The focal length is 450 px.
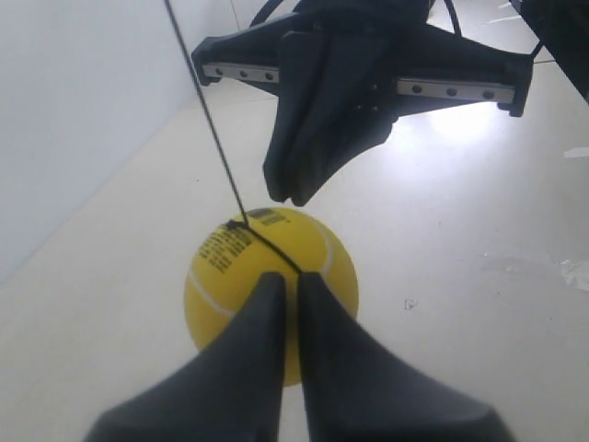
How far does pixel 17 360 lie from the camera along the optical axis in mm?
430

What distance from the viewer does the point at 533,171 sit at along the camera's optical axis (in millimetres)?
489

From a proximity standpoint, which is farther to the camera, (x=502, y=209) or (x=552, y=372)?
(x=502, y=209)

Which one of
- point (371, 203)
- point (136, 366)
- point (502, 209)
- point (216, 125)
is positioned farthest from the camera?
point (216, 125)

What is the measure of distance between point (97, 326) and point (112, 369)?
6.5 centimetres

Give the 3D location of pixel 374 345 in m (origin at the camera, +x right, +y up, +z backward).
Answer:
(0.014, -0.024, -0.076)

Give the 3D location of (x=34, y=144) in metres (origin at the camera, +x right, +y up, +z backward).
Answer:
(-0.325, 0.071, -0.575)

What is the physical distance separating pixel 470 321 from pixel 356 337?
12.15 inches

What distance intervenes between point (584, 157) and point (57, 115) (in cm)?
64.0

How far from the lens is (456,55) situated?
18.6 cm

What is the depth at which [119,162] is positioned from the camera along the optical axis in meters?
0.726

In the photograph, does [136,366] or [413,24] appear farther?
[136,366]

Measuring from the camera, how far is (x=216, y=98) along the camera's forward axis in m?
0.927

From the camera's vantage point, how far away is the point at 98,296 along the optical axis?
0.479 meters

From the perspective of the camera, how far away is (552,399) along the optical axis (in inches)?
11.43

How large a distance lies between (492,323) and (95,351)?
1.120ft

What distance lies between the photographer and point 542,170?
0.487m
